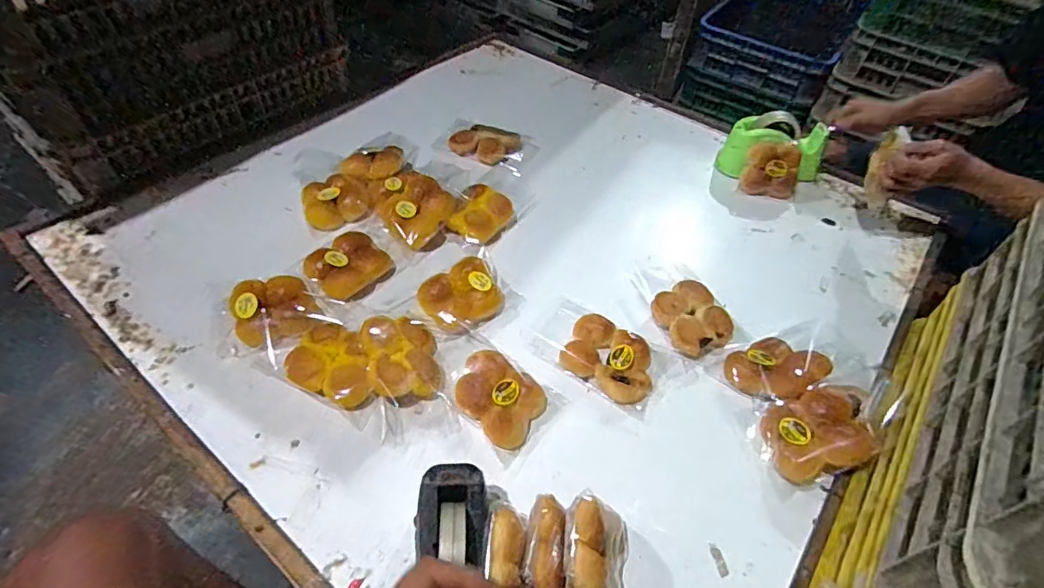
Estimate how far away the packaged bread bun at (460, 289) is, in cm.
80.2
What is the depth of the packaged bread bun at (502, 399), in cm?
70.3
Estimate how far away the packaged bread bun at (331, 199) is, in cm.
92.5
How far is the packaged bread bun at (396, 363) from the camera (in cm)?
70.9
